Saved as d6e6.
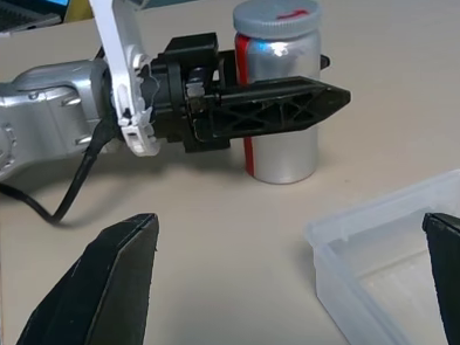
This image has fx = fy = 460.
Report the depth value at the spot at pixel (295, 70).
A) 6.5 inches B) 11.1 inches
B) 11.1 inches
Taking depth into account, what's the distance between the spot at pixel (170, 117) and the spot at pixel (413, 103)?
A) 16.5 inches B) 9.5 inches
B) 9.5 inches
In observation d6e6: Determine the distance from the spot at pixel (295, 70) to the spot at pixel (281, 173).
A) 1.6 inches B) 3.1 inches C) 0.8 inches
B) 3.1 inches
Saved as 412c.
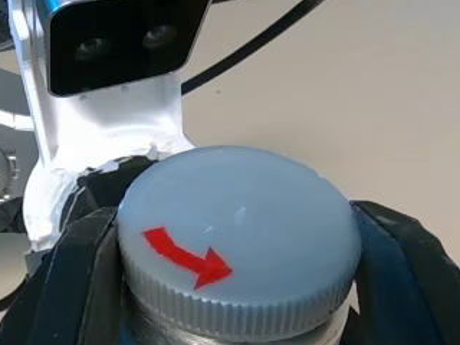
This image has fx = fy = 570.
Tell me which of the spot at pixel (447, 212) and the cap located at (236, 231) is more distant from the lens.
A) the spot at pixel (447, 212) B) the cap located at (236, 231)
A) the spot at pixel (447, 212)
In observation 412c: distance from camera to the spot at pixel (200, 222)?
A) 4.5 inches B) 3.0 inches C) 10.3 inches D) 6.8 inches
A) 4.5 inches
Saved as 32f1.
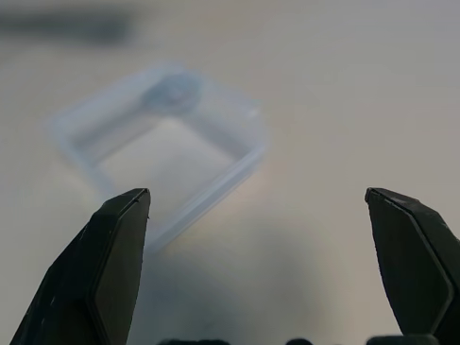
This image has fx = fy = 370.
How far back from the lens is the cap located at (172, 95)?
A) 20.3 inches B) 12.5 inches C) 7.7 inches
B) 12.5 inches
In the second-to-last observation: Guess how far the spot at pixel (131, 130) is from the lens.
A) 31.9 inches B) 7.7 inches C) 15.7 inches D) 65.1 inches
B) 7.7 inches
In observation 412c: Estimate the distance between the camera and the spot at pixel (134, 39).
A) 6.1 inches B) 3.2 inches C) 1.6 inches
A) 6.1 inches
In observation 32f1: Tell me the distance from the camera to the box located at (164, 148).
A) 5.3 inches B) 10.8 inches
B) 10.8 inches
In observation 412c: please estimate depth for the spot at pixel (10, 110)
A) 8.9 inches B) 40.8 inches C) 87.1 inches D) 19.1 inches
A) 8.9 inches
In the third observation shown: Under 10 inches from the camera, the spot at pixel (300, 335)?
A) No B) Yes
B) Yes
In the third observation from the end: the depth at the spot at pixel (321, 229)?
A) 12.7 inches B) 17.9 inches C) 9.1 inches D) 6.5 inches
C) 9.1 inches
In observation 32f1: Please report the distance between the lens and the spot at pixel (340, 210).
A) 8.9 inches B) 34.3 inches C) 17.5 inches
A) 8.9 inches
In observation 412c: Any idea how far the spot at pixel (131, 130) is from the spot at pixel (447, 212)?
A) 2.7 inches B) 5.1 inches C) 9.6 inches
C) 9.6 inches
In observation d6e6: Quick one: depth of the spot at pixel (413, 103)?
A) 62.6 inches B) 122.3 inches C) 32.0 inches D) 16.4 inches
D) 16.4 inches
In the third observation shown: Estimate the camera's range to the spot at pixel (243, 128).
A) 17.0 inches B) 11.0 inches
B) 11.0 inches
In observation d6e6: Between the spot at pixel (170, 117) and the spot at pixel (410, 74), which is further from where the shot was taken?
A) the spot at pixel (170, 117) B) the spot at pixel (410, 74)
B) the spot at pixel (410, 74)
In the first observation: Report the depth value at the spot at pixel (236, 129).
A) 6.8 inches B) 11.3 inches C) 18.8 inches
B) 11.3 inches
